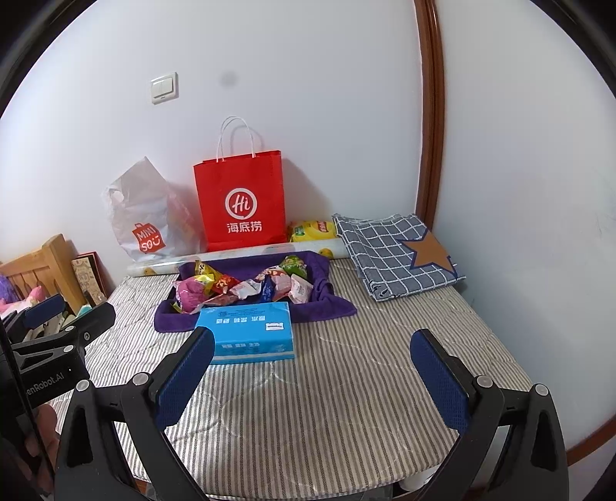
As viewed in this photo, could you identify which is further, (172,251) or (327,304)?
(172,251)

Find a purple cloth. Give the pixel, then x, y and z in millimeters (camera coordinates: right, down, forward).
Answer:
(327, 308), at (27, 84, 425)

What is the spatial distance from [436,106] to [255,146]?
0.56m

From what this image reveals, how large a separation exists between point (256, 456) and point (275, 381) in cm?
12.0

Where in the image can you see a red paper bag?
(241, 202)

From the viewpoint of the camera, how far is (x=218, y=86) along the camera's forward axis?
48.2 centimetres

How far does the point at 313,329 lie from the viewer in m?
0.41

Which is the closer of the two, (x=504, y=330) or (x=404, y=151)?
(x=504, y=330)

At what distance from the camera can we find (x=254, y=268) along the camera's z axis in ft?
1.89

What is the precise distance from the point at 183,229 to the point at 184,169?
0.19 metres

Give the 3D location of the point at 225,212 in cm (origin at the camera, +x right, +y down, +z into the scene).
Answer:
(-22.8, -13.0, 58.3)

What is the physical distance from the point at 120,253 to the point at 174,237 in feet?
1.28

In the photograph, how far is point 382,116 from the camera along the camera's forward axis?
589 mm

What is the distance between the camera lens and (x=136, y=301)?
18.39 inches

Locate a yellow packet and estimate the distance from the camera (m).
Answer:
[312,230], 0.677 m

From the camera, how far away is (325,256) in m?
0.58

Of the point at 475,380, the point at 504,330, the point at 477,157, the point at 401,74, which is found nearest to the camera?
the point at 475,380

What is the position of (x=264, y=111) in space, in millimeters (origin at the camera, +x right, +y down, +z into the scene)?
(-132, -414, 548)

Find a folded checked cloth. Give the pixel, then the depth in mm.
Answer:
(397, 254), 572 mm

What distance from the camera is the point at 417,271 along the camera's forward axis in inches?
20.31

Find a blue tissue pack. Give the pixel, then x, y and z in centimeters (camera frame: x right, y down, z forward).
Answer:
(250, 328), at (-9.1, 9.7, 33.3)

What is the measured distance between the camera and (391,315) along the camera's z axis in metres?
0.43
